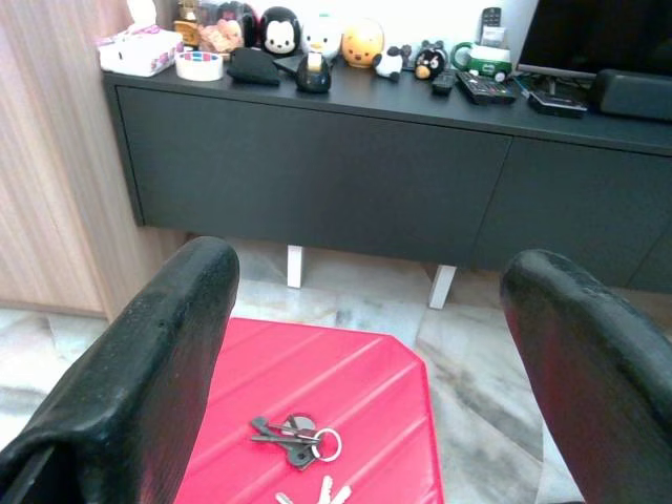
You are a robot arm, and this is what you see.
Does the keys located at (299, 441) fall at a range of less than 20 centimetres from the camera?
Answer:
No
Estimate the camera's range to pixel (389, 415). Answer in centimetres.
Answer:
42.6 centimetres
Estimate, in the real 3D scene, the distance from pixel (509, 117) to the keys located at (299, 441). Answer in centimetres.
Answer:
75.2 centimetres
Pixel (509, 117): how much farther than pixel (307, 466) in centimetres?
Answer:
48.8 centimetres
